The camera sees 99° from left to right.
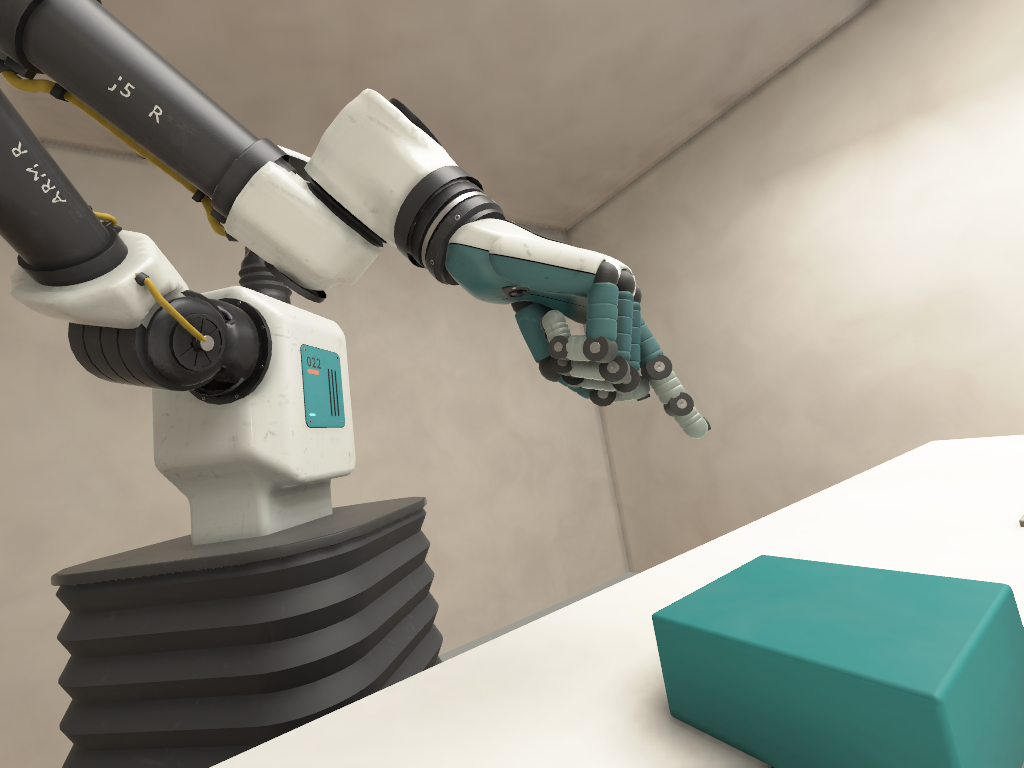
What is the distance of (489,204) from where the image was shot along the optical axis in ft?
0.850

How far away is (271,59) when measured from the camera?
1.737m

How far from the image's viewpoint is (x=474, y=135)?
7.689 feet

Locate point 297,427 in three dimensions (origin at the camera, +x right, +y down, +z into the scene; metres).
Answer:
(-0.262, 0.053, 0.541)

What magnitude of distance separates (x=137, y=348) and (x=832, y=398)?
2570 mm

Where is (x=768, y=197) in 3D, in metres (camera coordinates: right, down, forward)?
(1.346, -0.979, 2.325)

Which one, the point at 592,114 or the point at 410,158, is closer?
the point at 410,158

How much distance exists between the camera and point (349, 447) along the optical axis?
0.644 metres

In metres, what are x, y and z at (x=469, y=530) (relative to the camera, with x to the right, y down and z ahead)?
(-0.256, 0.881, 2.665)

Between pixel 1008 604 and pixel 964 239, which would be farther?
pixel 964 239

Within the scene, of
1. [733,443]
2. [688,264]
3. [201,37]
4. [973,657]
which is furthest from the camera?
[688,264]

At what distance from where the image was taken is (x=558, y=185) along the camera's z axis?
2.943 m

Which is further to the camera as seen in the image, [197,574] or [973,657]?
[197,574]

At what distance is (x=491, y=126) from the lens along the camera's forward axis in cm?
229.8

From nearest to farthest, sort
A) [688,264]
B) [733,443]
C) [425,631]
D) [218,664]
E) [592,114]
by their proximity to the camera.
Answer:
[218,664] < [425,631] < [592,114] < [733,443] < [688,264]

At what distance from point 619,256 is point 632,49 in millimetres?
1362

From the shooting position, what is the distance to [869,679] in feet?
0.440

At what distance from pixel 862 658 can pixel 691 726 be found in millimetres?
82

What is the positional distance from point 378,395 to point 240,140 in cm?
235.9

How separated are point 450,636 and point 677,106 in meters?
3.153

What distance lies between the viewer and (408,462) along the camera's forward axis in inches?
100.18

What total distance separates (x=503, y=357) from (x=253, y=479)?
2.551 m

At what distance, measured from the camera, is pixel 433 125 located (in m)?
2.225
